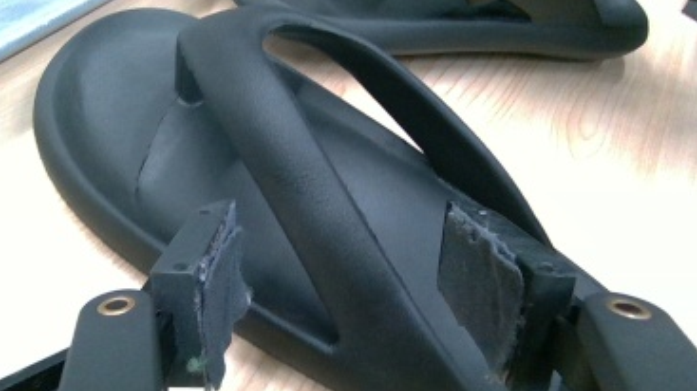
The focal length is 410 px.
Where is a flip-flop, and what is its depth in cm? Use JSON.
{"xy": [183, 124], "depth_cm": 17.2}
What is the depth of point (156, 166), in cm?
16.1
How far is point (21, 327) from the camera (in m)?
0.14
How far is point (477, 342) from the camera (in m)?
0.09
